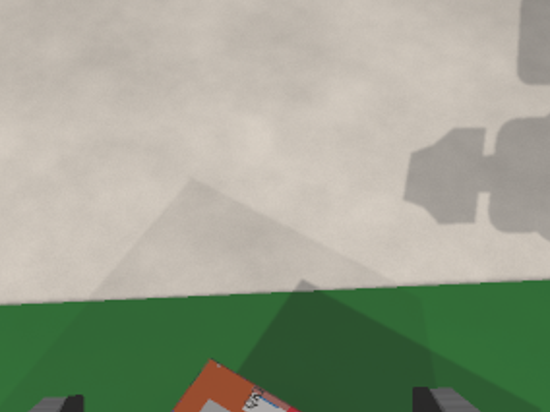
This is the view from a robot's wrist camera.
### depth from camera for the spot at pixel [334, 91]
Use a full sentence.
The estimated depth of the spot at pixel [334, 91] from the camera is 40.4 cm.

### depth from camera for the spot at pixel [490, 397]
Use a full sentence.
The estimated depth of the spot at pixel [490, 397] from the camera is 30.8 cm.

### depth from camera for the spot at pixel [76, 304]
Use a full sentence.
The estimated depth of the spot at pixel [76, 304] from the camera is 32.7 cm.

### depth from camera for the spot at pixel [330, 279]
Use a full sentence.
The estimated depth of the spot at pixel [330, 279] from the camera is 33.9 cm.

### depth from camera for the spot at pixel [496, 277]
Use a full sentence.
The estimated depth of the spot at pixel [496, 277] from the camera is 34.2 cm.

